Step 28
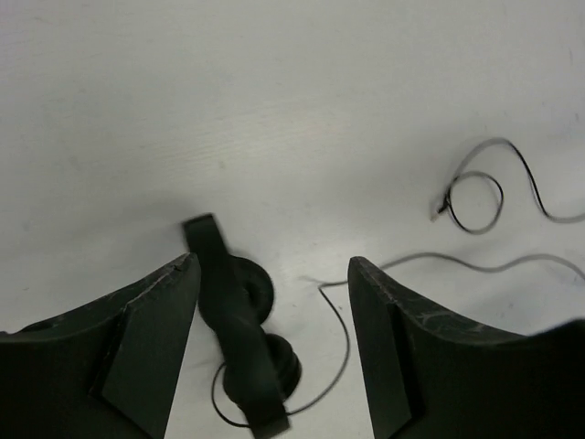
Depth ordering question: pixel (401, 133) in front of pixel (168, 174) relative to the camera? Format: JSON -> {"answer": false}
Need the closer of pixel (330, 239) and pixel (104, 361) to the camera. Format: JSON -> {"answer": "pixel (104, 361)"}
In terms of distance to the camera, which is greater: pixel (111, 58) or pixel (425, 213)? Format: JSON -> {"answer": "pixel (425, 213)"}
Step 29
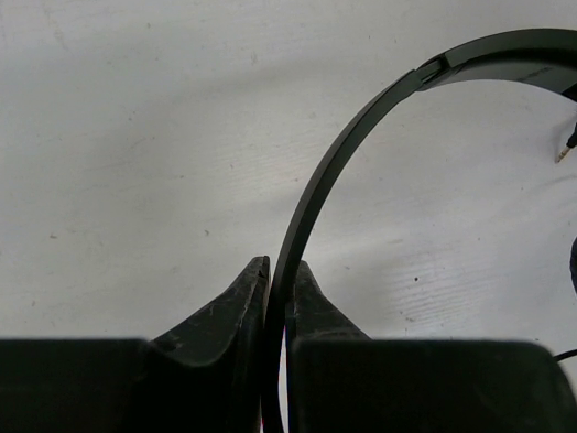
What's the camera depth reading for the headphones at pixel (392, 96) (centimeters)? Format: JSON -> {"answer_cm": 10}
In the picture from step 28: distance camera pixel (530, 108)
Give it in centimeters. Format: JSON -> {"answer_cm": 40}
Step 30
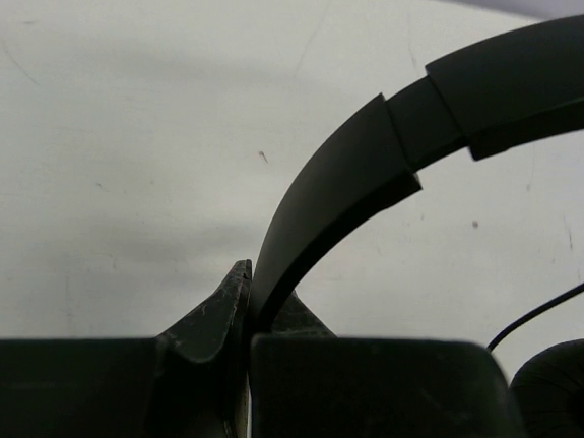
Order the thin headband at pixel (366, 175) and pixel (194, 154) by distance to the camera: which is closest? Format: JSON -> {"answer": "thin headband at pixel (366, 175)"}
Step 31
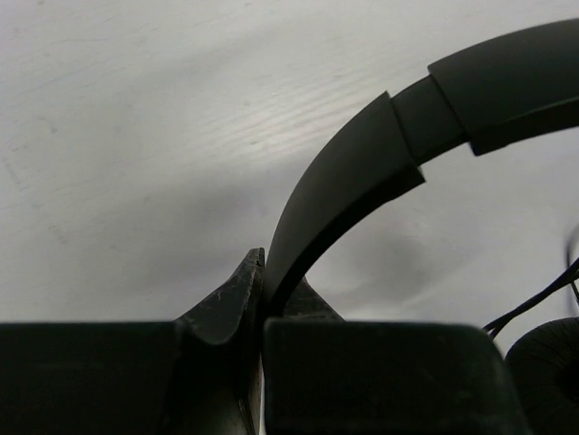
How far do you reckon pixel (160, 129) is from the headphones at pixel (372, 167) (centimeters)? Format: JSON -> {"answer_cm": 18}
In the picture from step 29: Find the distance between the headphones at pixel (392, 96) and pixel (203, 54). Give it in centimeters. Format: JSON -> {"answer_cm": 21}
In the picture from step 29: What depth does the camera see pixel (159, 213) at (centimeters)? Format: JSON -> {"answer_cm": 28}
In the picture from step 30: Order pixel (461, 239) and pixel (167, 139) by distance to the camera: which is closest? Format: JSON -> {"answer": "pixel (167, 139)"}
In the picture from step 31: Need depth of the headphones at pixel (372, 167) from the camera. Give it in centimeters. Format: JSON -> {"answer_cm": 6}
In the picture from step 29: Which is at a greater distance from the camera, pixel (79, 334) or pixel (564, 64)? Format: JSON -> {"answer": "pixel (79, 334)"}
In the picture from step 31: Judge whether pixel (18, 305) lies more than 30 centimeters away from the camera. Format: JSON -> {"answer": false}
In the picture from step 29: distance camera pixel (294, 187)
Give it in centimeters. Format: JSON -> {"answer_cm": 29}
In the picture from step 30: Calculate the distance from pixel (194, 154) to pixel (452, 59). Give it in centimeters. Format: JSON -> {"answer_cm": 26}
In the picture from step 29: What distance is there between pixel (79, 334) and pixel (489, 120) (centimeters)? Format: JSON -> {"answer_cm": 31}
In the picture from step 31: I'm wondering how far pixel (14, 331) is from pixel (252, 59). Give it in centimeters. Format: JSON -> {"answer_cm": 21}
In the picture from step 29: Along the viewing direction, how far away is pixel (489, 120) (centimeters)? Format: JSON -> {"answer_cm": 30}
